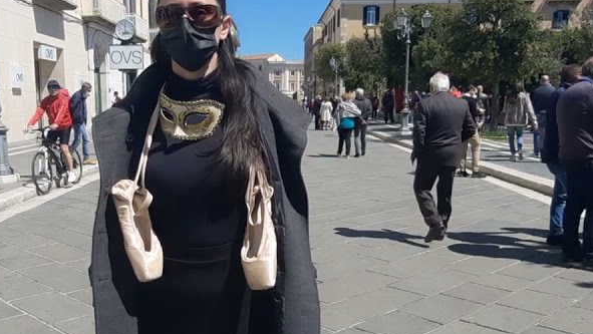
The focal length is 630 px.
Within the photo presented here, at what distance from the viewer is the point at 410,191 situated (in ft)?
33.8

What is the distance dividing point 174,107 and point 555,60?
34728 mm

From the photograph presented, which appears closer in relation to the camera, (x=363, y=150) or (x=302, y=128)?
(x=302, y=128)

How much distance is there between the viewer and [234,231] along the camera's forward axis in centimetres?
172

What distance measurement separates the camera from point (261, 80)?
1.85m

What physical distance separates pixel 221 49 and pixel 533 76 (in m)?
28.2

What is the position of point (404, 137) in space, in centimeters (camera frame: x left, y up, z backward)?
(-396, 104, -2346)

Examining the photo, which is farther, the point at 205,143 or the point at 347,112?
the point at 347,112

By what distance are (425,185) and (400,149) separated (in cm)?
1277

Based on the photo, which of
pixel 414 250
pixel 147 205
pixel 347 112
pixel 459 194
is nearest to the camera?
pixel 147 205

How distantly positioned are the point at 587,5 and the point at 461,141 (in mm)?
58935

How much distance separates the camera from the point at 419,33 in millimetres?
39138

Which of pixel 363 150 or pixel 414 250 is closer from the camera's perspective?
pixel 414 250

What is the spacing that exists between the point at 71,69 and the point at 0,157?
14.1m

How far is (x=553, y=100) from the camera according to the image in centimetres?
664

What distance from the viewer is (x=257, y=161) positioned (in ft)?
5.61

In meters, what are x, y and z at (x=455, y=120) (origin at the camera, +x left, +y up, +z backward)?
(-1.58, 0.45, -6.43)

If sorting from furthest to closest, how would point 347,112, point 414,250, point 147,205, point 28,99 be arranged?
point 28,99
point 347,112
point 414,250
point 147,205

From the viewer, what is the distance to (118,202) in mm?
1602

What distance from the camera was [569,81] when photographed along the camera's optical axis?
257 inches

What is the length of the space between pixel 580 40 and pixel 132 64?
137 ft

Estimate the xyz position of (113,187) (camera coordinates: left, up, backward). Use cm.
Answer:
(47, -5, -162)

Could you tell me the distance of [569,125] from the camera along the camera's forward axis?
5.59 metres
